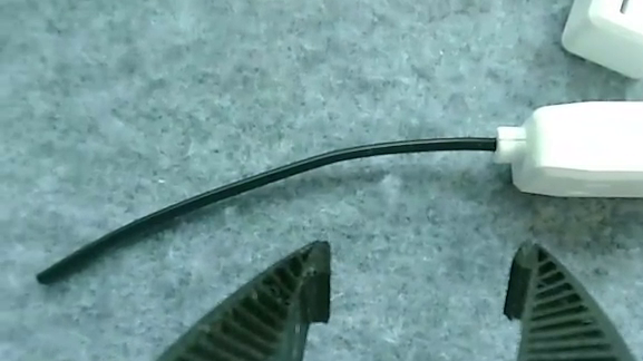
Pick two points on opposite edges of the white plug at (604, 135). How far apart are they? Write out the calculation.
True span ≈ 2.7 cm
Edge pixels: (603, 196), (605, 101)
Apparent span = √((605 − 603)² + (196 − 101)²) = 95 px
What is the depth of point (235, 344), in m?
0.089
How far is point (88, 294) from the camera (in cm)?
13.9
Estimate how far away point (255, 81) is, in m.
0.154
